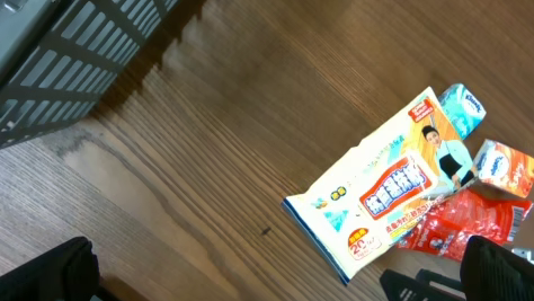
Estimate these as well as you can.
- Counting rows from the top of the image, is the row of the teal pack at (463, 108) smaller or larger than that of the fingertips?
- Smaller.
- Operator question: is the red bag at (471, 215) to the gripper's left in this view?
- No.
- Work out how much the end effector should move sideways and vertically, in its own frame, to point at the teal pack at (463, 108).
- 22.2 centimetres right; 10.2 centimetres down.
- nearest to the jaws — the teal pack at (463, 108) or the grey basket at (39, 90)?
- The grey basket.
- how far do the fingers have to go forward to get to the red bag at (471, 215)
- 27.7 centimetres.
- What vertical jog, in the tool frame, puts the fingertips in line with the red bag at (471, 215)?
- 21.7 centimetres down.
